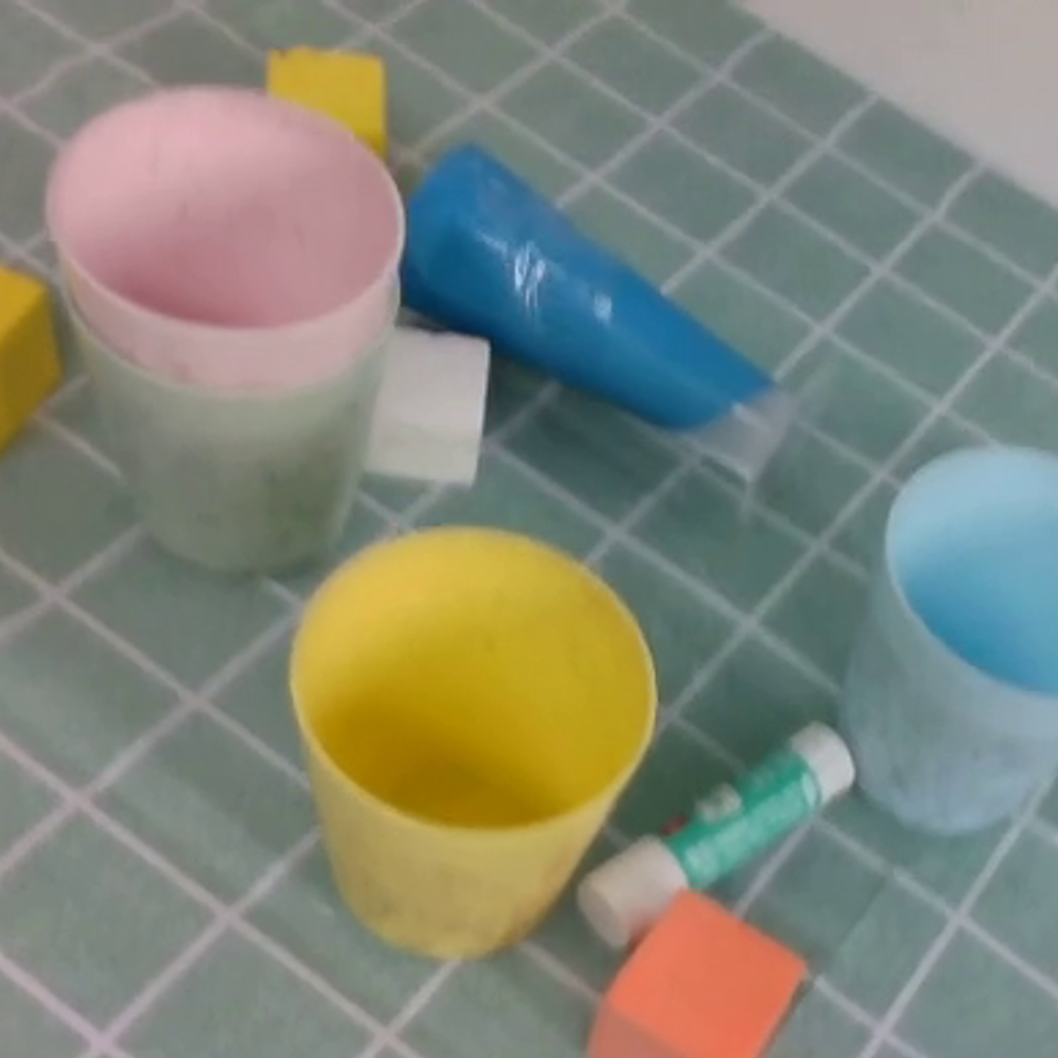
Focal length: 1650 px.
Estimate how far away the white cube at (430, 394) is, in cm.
48.1
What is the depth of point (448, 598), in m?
0.388
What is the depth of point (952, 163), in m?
0.642
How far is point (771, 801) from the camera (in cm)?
43.8
